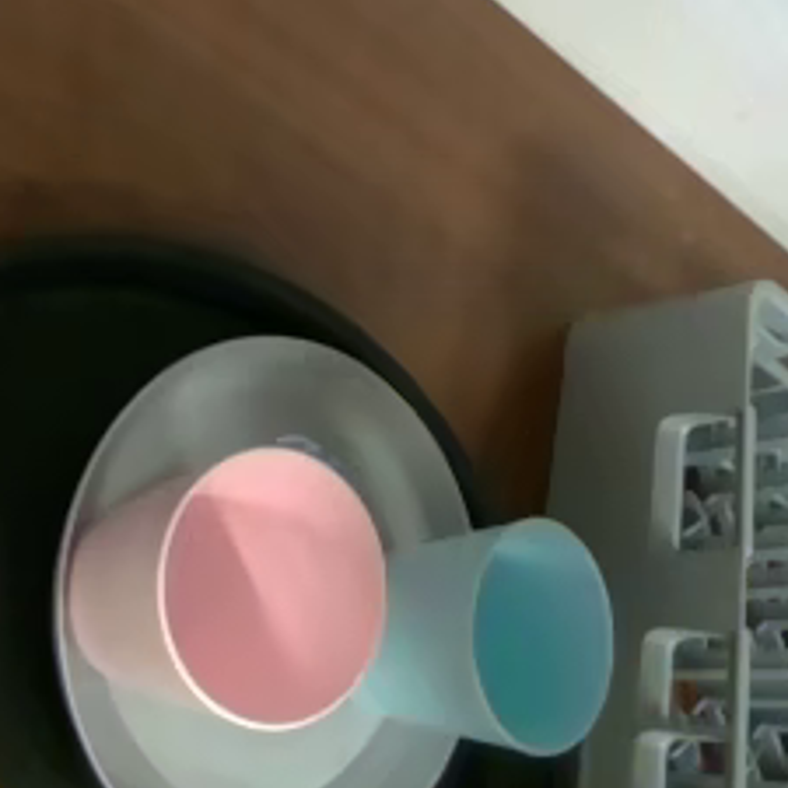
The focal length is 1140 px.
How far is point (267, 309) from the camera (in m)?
0.439
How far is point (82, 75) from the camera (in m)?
0.430
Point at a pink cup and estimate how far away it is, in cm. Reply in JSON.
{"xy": [225, 593], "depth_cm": 33.2}
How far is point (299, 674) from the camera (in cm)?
32.7
